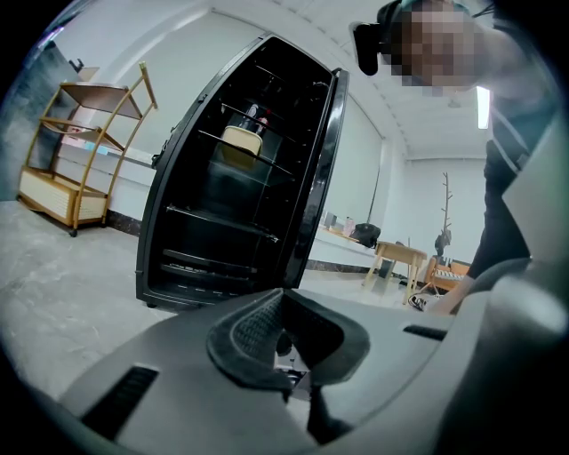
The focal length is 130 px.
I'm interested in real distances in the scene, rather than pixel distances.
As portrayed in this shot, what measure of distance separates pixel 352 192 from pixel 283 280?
1.83 meters

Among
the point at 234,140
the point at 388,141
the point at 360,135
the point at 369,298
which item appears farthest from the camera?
the point at 388,141

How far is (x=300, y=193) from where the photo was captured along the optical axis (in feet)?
1.22

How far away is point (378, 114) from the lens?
1.69 meters

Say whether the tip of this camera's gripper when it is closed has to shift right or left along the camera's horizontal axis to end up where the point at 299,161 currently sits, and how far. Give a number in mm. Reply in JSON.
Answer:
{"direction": "right", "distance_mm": 45}

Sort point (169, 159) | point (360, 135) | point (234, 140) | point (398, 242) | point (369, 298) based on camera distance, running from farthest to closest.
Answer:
point (360, 135), point (398, 242), point (369, 298), point (234, 140), point (169, 159)

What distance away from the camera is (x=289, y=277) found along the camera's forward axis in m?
0.34

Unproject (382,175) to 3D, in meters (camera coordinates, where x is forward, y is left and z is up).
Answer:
(2.056, -1.832, 0.917)

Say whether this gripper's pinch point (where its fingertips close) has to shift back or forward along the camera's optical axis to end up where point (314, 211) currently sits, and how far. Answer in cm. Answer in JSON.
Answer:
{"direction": "forward", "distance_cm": 23.8}

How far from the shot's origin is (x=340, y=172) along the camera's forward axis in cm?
157.0

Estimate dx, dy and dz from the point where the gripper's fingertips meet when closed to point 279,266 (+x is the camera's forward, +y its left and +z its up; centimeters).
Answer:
(25.3, 1.9, -6.2)

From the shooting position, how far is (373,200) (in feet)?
6.94

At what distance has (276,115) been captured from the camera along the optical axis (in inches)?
24.56

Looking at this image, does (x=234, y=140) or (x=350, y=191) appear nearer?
(x=234, y=140)

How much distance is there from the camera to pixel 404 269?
227.5 cm

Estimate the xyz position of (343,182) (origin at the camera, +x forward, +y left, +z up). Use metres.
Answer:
(1.626, -0.790, 0.559)

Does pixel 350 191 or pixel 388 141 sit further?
pixel 388 141

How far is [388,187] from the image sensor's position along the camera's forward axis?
6.418ft

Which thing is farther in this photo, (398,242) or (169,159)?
(398,242)

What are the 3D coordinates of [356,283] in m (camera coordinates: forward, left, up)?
(1.189, -0.731, -0.586)

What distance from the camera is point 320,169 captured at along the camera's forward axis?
13.65 inches

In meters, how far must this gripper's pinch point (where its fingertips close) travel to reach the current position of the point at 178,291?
0.37

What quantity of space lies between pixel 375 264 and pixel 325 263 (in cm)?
51.3

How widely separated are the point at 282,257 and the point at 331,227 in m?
1.34

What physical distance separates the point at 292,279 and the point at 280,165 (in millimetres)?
458

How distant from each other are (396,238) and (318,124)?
3.13m

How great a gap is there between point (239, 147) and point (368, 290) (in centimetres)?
141.2
